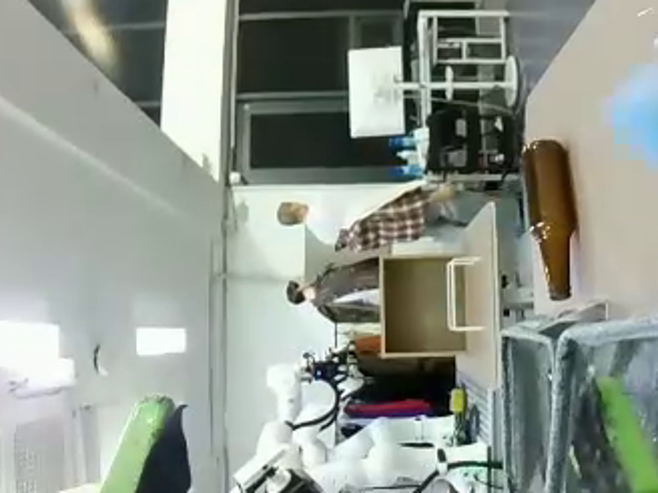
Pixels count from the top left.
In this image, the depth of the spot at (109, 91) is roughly 396 centimeters.
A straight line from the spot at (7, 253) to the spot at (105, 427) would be 121 centimeters long.
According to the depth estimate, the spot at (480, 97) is 482 centimeters from the camera.
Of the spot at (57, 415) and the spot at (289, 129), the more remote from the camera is the spot at (289, 129).
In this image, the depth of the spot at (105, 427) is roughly 365 centimeters.
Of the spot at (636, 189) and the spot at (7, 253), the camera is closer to the spot at (636, 189).
